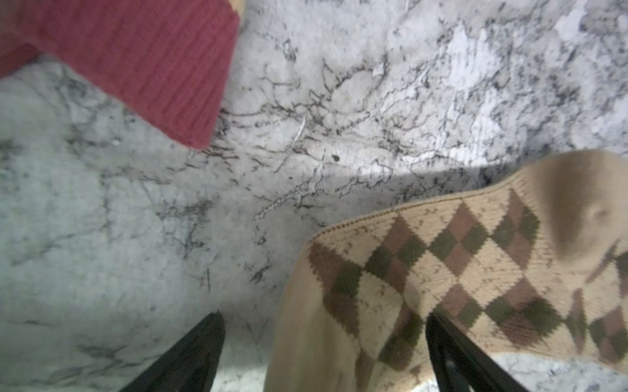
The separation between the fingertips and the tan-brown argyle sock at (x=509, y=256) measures 9 centimeters.
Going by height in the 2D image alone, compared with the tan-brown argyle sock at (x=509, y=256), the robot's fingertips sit lower.
